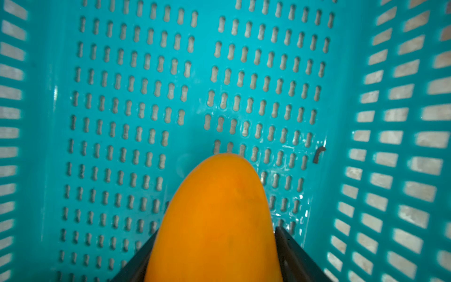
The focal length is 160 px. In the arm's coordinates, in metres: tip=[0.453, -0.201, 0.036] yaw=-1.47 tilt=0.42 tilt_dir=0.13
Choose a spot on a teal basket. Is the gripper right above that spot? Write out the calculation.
Teal basket: at (138, 87)
Going straight down, the gripper lands at: (222, 215)
Error right in the picture ≈ -0.058 m
Error up in the picture ≈ 0.086 m
Picture right, in the arm's axes = (cos(yaw), sin(yaw)) = (cos(-1.47), sin(-1.47)) = (0.101, -0.995)
Picture up, in the arm's axes = (-sin(yaw), cos(yaw)) = (0.995, 0.101)
Move = error right × picture right + error up × picture up = -0.058 × (0.101, -0.995) + 0.086 × (0.995, 0.101) = (0.080, 0.066) m
New position = tip + move = (0.453, -0.201) + (0.080, 0.066) = (0.533, -0.135) m
Distance to move = √(0.080² + 0.066²) = 0.104 m
Lined up (within 0.02 m)? 0.104 ≥ 0.02, so no
